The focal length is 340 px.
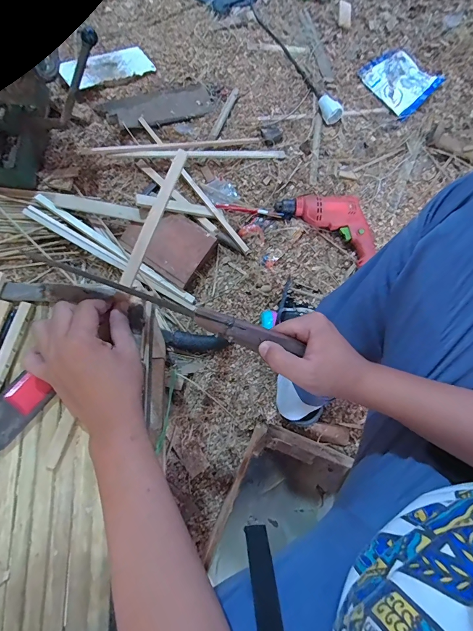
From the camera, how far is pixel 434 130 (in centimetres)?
84.0

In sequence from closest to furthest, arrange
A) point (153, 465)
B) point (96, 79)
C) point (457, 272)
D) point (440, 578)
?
point (440, 578)
point (153, 465)
point (457, 272)
point (96, 79)

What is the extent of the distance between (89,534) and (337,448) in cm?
51.3

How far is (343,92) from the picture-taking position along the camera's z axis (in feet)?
2.866

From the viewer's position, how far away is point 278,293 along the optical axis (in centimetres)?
75.8

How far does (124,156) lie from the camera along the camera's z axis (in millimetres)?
794

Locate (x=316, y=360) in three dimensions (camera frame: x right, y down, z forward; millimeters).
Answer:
(79, 45, 335)

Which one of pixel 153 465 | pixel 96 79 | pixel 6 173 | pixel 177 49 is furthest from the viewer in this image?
pixel 177 49

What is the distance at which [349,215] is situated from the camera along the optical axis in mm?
757

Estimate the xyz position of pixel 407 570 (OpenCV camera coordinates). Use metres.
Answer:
(0.118, 0.177, 0.233)

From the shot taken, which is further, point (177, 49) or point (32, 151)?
point (177, 49)

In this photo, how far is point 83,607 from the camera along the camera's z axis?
0.327 meters

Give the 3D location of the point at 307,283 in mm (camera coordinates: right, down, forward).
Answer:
(160, -72, 753)

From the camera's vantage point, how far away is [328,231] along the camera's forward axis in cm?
79.3

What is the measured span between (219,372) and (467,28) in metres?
1.065

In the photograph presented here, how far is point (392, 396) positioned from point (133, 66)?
964mm

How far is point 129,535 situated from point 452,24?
1282mm

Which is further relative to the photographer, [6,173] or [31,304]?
[6,173]

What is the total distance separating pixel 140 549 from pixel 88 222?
0.666 meters

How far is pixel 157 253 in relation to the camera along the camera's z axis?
73.5 cm

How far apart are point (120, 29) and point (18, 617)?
1.197 meters

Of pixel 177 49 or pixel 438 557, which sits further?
pixel 177 49

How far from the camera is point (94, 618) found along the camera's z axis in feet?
1.066
